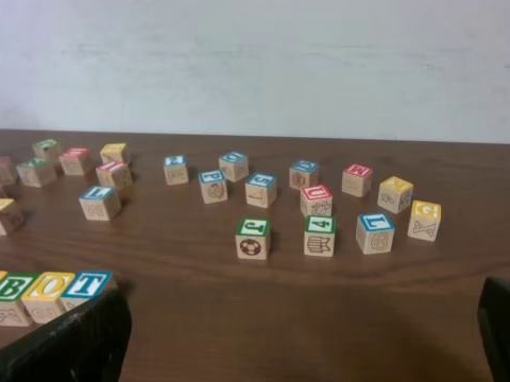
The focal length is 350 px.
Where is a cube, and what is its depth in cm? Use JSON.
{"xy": [253, 237], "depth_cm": 33.9}
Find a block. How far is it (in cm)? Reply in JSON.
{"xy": [374, 223], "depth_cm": 35.6}
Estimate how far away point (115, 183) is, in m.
0.457
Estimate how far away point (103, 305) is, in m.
0.084
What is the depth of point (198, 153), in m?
0.570
